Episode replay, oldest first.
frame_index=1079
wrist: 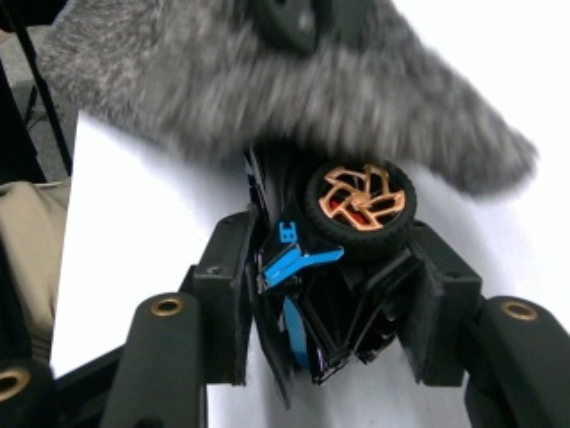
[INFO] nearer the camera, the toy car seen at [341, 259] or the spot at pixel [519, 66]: The toy car seen at [341, 259].
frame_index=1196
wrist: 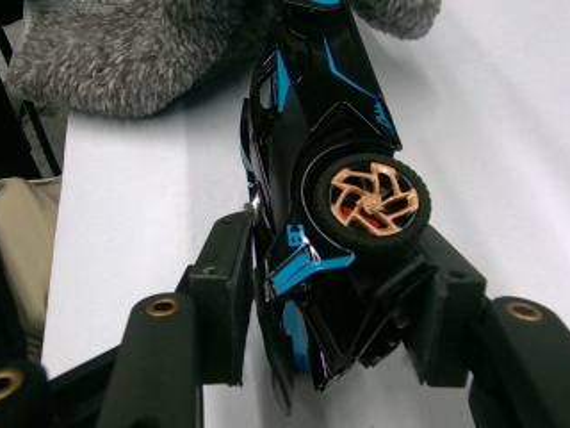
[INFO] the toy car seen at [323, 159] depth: 7.5 centimeters.
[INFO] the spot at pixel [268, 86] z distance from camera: 9.7 centimeters.
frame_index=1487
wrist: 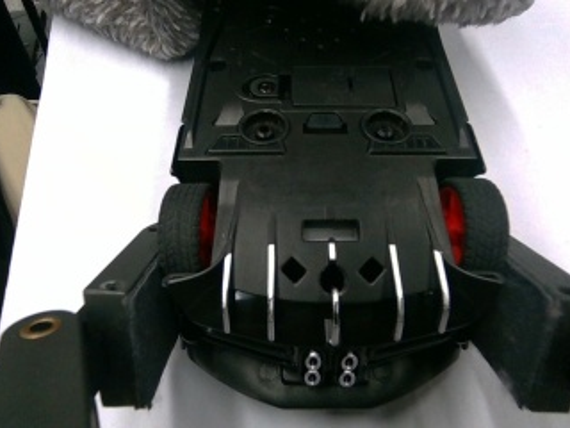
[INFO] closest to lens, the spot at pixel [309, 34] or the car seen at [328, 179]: The car seen at [328, 179].
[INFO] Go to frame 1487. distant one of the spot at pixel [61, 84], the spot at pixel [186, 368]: The spot at pixel [61, 84].
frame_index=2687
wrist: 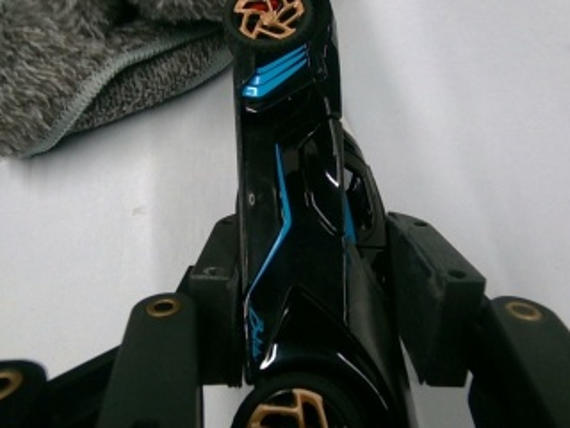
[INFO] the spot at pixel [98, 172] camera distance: 15.0 centimeters.
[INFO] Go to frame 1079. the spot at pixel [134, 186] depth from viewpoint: 16.4 centimeters.
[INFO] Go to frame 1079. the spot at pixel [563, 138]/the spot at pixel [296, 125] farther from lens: The spot at pixel [563, 138].
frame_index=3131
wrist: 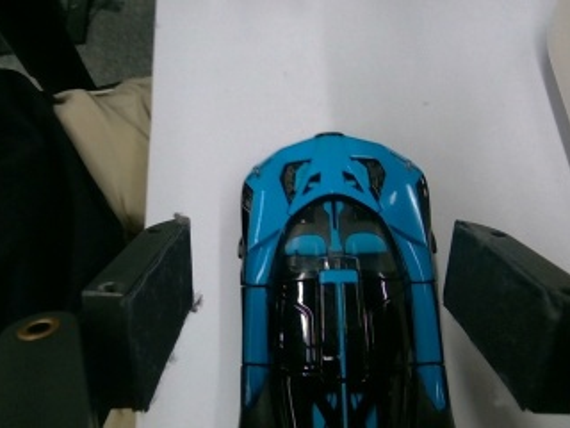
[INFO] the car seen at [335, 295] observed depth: 11.6 centimeters.
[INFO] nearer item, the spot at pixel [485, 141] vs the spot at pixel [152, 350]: The spot at pixel [152, 350].
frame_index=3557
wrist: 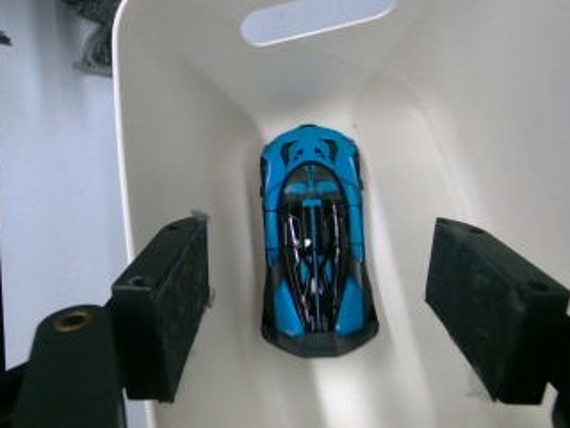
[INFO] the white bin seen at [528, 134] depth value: 21.0 centimeters.
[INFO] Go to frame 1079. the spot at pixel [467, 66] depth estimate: 19.9 centimeters.
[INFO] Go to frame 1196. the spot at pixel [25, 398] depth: 4.8 centimeters.
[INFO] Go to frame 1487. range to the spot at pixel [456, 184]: 7.3 centimeters.
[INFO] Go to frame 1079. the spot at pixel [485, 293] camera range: 13.2 centimeters.
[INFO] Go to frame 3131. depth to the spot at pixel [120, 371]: 6.7 centimeters.
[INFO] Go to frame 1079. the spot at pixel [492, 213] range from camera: 15.0 centimeters.
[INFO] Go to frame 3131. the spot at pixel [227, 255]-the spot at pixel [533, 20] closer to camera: The spot at pixel [227, 255].
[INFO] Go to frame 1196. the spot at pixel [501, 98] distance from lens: 18.2 centimeters.
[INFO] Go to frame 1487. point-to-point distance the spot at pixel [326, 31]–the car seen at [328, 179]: 4.9 centimeters.
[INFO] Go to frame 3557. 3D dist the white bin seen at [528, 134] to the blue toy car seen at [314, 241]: 13.1 centimeters.
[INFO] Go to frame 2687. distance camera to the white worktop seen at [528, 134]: 15.6 centimeters.
